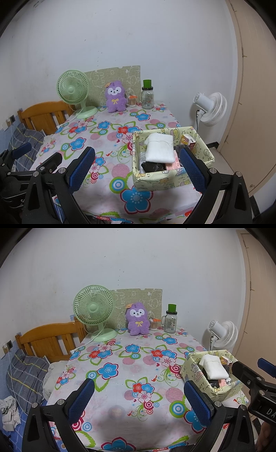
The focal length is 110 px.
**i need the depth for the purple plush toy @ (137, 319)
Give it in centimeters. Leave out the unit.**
65.0

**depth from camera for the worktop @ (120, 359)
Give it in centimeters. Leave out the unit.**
45.4

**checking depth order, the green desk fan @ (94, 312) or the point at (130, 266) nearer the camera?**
green desk fan @ (94, 312)

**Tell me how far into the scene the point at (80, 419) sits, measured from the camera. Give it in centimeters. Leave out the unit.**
20.3

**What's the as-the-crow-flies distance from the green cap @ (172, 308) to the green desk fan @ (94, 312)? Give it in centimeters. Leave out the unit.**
45.3

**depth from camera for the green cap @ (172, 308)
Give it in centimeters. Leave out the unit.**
62.7

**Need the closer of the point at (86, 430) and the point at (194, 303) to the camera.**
point at (86, 430)

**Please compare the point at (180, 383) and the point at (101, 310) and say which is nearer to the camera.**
point at (180, 383)

